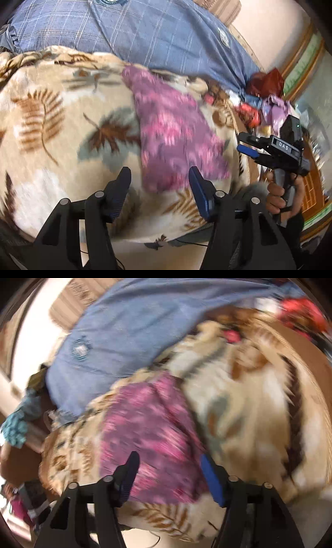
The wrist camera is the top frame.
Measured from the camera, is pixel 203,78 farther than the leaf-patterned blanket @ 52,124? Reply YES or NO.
YES
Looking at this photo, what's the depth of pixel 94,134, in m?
0.195
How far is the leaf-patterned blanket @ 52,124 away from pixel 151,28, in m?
0.466
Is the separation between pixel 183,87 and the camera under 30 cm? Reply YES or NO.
NO
